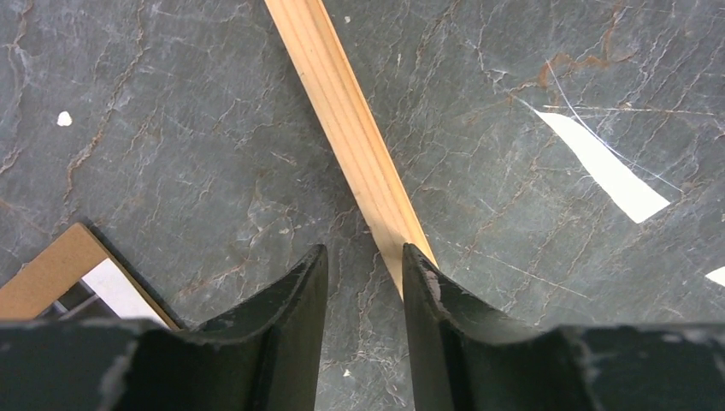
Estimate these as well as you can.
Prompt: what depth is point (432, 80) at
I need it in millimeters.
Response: Around 159 millimeters

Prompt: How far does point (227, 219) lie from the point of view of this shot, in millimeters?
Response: Around 172 millimeters

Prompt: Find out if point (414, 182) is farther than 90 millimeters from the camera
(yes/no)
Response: Yes

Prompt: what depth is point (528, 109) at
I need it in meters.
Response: Around 0.160 meters

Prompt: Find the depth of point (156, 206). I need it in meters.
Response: Around 0.172 meters

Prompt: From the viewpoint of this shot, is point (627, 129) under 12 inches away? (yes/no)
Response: Yes

